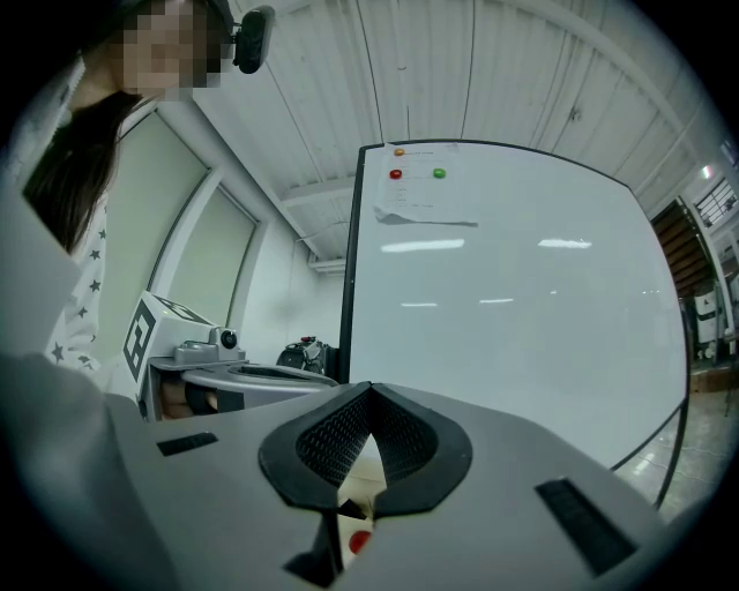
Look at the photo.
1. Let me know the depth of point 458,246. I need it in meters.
0.277 m
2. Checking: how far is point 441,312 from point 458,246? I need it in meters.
0.121 m
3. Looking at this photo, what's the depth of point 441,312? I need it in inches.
9.9 in
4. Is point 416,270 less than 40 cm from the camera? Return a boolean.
true
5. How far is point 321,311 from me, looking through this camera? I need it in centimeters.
263.4 cm
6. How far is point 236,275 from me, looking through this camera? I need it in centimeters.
156.8 cm
